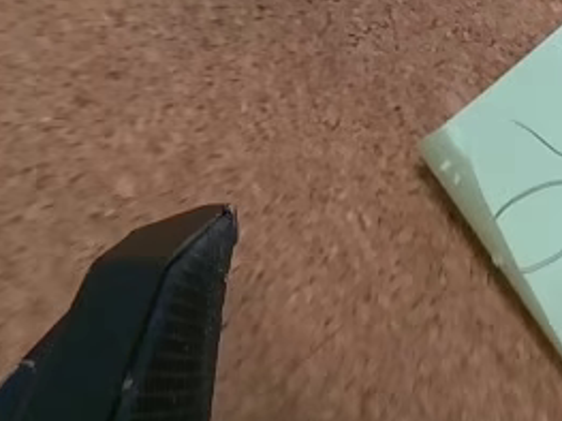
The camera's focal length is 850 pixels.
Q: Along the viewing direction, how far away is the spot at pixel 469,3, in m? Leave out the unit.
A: 0.172
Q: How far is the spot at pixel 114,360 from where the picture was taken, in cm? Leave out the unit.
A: 7.0
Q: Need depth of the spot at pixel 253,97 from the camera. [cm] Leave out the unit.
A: 15.4
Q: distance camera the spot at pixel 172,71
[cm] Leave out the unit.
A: 15.4
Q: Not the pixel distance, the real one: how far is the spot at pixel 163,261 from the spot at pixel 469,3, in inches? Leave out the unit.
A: 4.5
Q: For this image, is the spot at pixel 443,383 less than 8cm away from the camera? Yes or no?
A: No.
